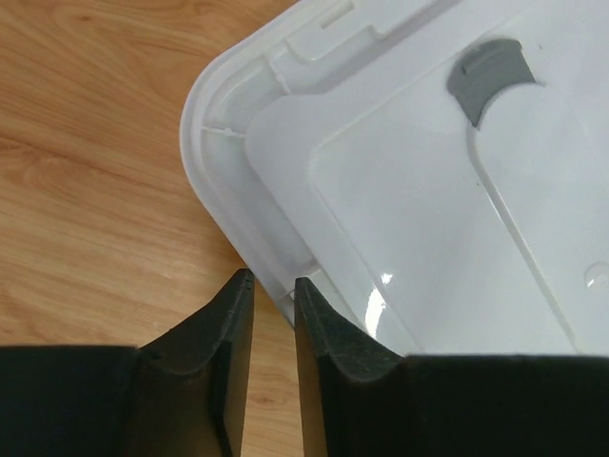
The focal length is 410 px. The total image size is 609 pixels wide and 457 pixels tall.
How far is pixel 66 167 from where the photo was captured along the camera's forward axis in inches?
5.57

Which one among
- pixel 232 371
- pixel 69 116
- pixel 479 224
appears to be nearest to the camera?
pixel 232 371

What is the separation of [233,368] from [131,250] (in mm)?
93

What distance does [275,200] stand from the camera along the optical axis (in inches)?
5.94

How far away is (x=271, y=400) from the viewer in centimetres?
16.6

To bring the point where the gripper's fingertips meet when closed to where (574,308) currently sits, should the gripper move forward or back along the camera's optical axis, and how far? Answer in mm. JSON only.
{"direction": "forward", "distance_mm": 22}

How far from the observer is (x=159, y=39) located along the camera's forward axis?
0.454ft

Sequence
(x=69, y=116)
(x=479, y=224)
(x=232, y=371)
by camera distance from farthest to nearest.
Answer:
(x=479, y=224) > (x=69, y=116) > (x=232, y=371)

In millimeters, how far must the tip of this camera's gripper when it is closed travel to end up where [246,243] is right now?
18

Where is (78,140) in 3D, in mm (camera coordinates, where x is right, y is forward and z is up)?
(-81, 141, 31)

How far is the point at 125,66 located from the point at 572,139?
0.164 m

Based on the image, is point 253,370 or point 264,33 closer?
point 264,33

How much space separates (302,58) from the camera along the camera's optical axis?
144mm

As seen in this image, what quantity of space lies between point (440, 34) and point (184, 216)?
112mm

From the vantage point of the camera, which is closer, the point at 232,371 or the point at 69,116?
the point at 232,371

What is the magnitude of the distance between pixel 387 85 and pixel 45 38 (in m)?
0.120

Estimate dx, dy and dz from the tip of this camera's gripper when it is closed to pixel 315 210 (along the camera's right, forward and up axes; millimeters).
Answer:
(15, 4, 26)

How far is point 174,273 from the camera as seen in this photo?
0.152 metres

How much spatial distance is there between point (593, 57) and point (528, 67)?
0.024 meters

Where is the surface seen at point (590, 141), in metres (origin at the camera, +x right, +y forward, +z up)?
(0.106, 0.160, 0.032)

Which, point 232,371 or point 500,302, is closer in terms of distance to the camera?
point 232,371

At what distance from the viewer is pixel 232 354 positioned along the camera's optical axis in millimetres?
78

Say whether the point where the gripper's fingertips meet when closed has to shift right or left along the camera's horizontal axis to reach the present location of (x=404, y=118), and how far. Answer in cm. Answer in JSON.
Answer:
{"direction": "right", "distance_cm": 4.7}

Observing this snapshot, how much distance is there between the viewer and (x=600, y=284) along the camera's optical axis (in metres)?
0.170

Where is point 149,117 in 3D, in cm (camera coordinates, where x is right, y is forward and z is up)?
(-5.5, 14.2, 3.9)

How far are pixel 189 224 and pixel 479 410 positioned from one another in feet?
0.433

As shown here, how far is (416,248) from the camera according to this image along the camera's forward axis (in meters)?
0.159
